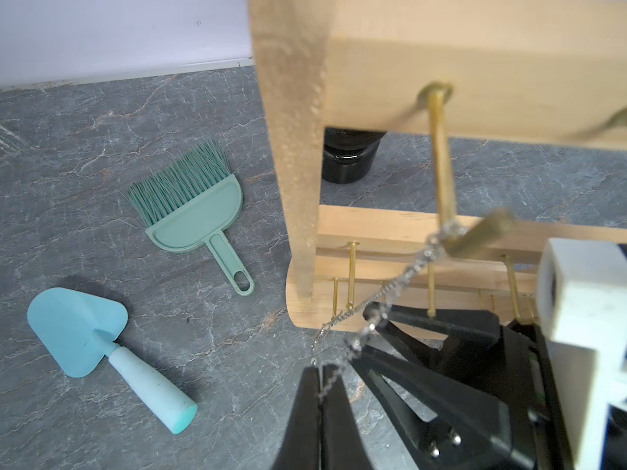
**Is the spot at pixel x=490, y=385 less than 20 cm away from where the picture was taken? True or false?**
True

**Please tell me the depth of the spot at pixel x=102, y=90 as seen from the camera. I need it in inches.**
Its depth is about 15.6 in.

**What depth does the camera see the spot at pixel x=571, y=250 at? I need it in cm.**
I'd say 9.8 cm.

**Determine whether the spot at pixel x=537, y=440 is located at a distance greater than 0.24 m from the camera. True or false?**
False

